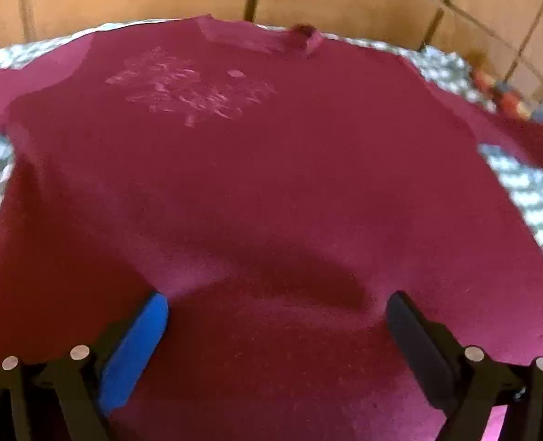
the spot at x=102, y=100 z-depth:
17.2 centimeters.
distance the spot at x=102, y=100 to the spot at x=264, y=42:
18.2 centimeters.
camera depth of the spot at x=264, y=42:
26.4 centimeters.
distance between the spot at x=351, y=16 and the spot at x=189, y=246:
52.9 centimeters.
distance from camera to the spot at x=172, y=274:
11.7 centimeters.
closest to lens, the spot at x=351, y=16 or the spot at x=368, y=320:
The spot at x=368, y=320.
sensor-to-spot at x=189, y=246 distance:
12.6 centimeters.
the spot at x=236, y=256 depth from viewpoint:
12.7 centimeters.
